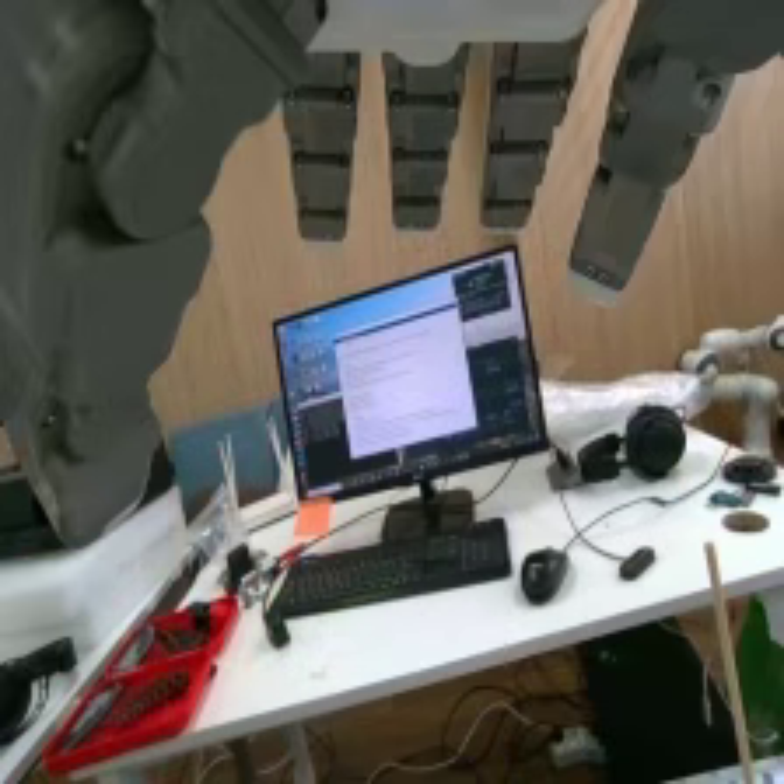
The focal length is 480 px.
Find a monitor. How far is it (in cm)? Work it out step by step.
Position in the image: (428, 376)
Opposite edges: (284, 403), (534, 350)
Span in the image = √((534 − 284)² + (403 − 350)²) = 256 px
Physical span ≈ 53.5 cm
Depth = focal length × physical span ÷ span in the image = 480 × 53.5 ÷ 256 = 100.3 cm
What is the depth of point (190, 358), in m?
2.562
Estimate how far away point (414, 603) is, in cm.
79.1
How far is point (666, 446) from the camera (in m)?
0.926
